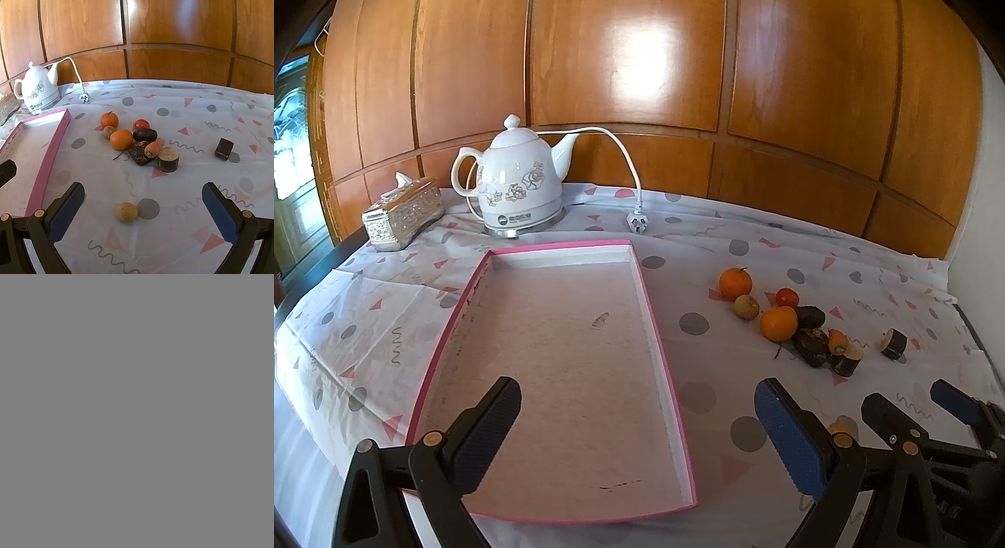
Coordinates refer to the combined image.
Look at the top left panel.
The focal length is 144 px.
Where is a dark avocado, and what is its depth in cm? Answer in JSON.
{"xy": [145, 135], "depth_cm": 24.4}
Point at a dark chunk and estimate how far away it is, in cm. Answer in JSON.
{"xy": [224, 148], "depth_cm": 21.2}
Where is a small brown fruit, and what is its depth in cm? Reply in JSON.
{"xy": [108, 131], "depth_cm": 26.7}
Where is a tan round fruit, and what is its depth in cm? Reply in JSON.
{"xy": [126, 212], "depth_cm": 14.6}
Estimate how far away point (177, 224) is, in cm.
14.8
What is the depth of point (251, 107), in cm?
32.2
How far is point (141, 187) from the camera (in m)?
0.194
